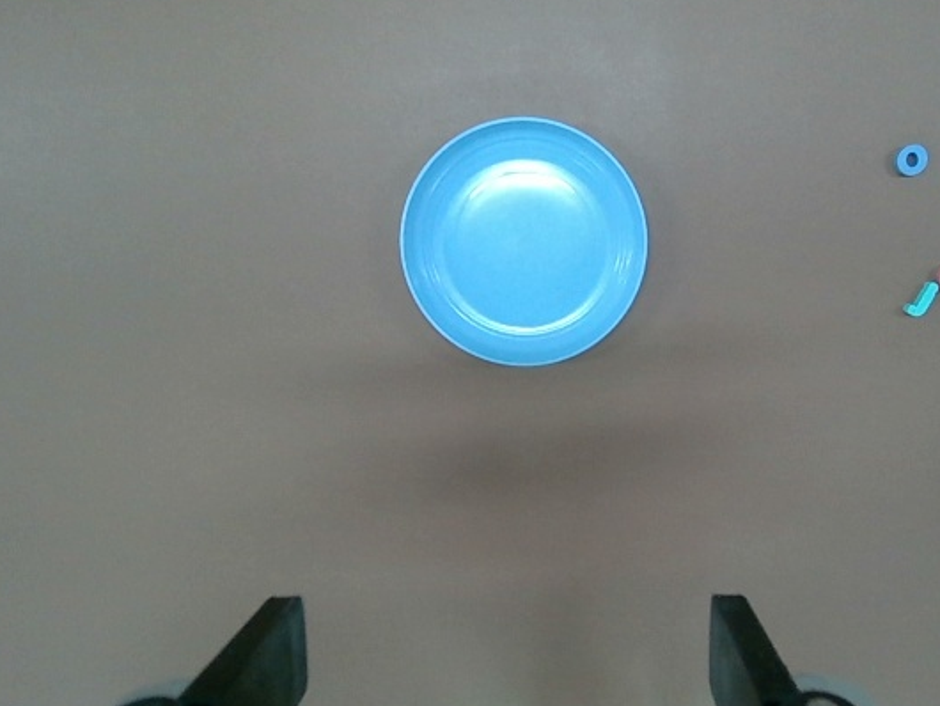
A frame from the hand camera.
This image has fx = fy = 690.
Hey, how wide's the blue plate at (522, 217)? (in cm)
19.7 centimetres.
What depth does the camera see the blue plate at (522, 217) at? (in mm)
562 millimetres.
